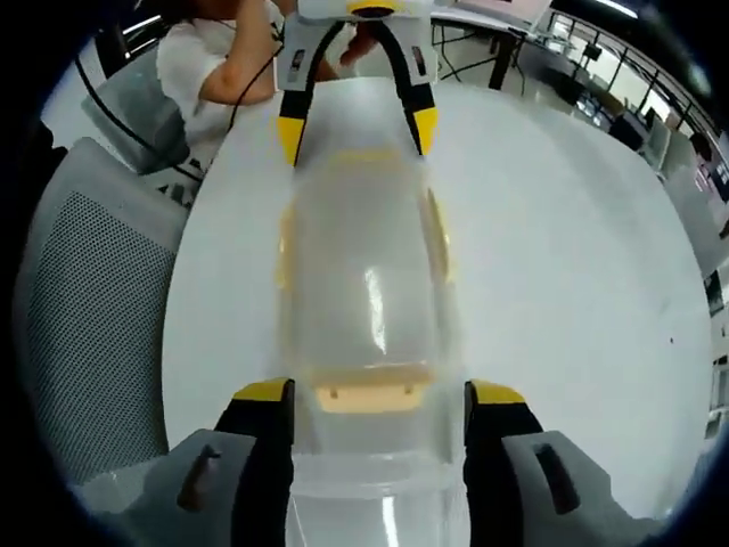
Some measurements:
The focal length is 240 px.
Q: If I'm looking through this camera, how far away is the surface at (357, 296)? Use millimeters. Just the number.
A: 158
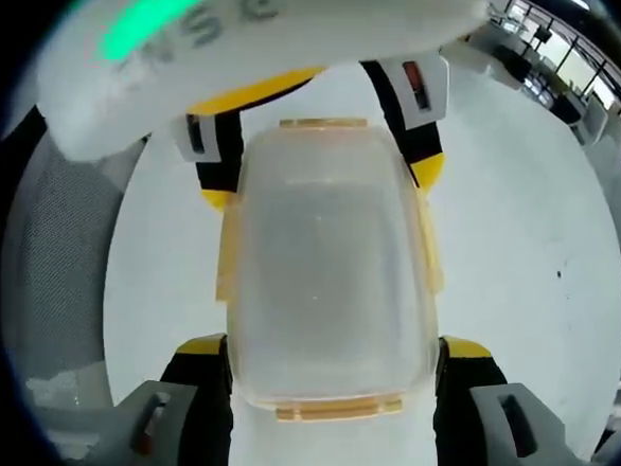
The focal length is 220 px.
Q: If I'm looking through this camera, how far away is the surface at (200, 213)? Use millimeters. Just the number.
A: 208
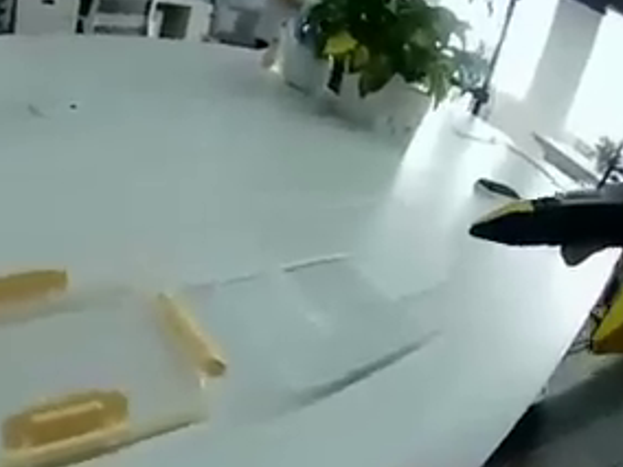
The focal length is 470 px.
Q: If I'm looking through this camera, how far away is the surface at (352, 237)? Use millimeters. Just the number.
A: 475
